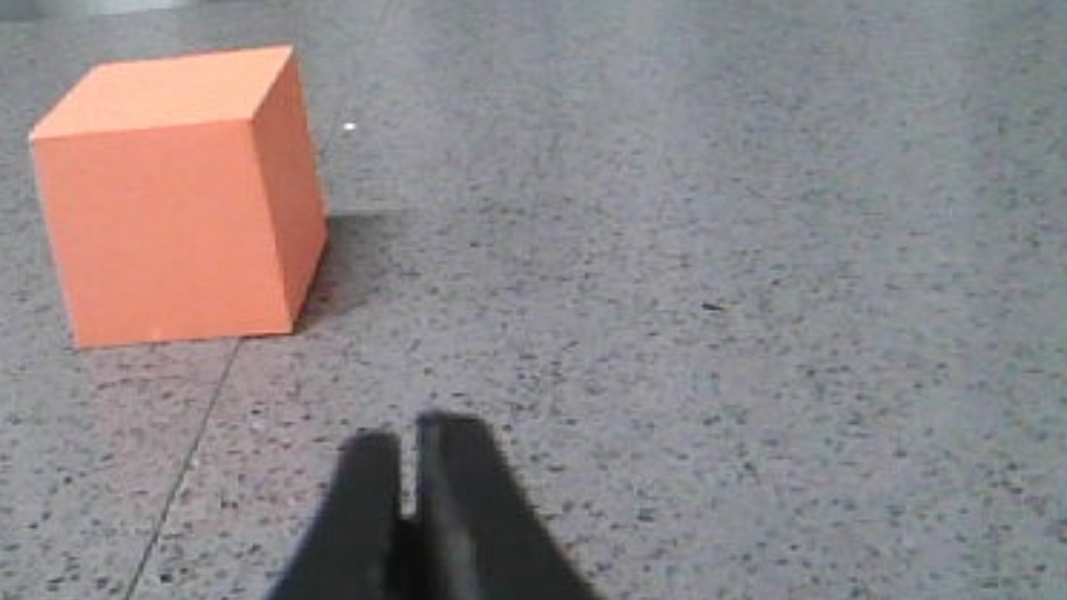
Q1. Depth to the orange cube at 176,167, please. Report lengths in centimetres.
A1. Roughly 36.1 centimetres

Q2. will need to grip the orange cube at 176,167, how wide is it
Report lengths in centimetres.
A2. Roughly 7.9 centimetres

